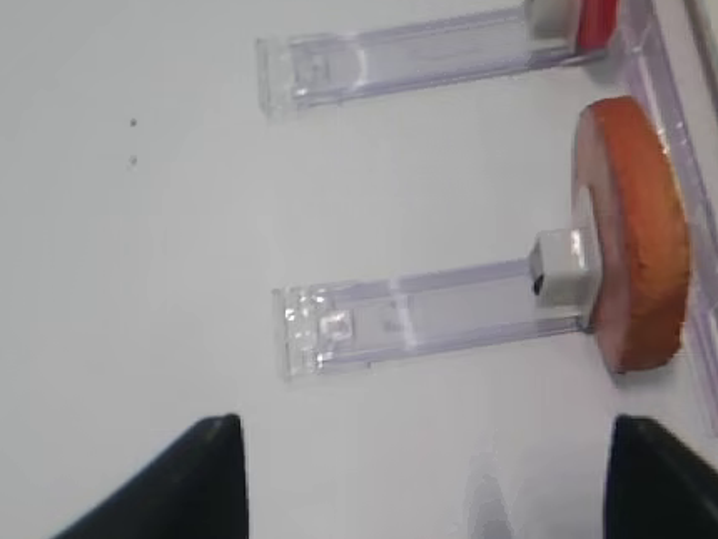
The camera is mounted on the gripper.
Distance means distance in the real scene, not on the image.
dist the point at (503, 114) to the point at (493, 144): 1.6 cm.
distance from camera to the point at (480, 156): 36.3 cm.
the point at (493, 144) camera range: 36.4 cm.
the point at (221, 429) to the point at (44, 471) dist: 25.9 cm.
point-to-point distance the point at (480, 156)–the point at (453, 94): 3.5 cm.
